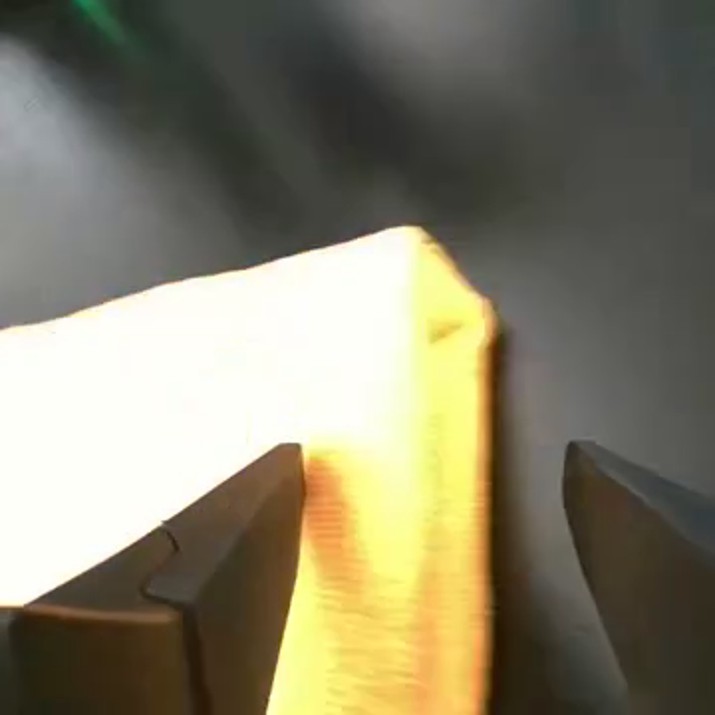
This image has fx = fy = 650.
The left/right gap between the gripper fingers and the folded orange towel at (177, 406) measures 0.054 metres to the left.
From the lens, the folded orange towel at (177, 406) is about 0.139 metres away.
